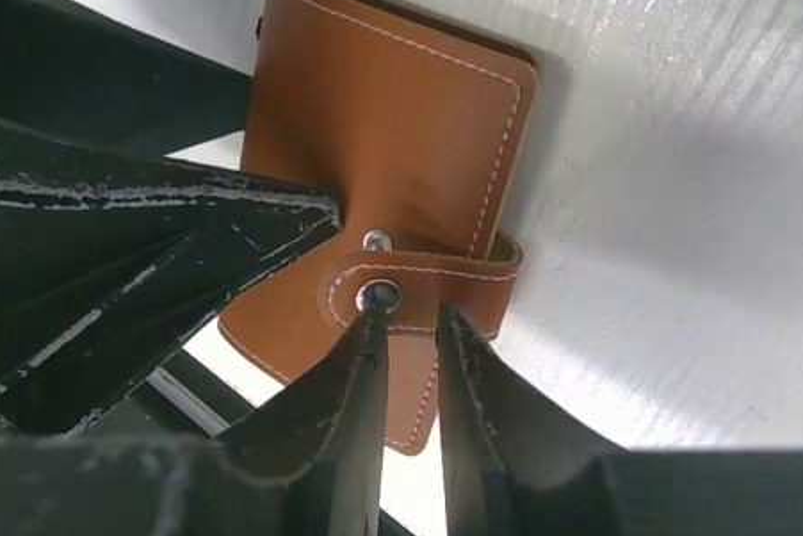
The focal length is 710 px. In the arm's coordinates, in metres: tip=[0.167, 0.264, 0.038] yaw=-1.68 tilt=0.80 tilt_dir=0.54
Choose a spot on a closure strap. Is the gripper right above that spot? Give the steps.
Closure strap: at (462, 287)
Where the gripper would land: (446, 284)
Error right in the image ~ 0.003 m
Error up in the image ~ -0.002 m
Image right, in the arm's axes = (cos(yaw), sin(yaw)) = (cos(-1.68), sin(-1.68)) = (-0.109, -0.994)
Image up, in the arm's axes = (-sin(yaw), cos(yaw)) = (0.994, -0.109)
Move = error right * image right + error up * image up = 0.003 * (-0.109, -0.994) + (-0.002) * (0.994, -0.109) = (-0.002, -0.003) m
Goal = tip + move = (0.167, 0.264) + (-0.002, -0.003) = (0.165, 0.261) m
Length of the move = sqrt((-0.002)**2 + (-0.003)**2) = 0.004 m
Lined up (within 0.02 m)? 0.004 < 0.02, so yes
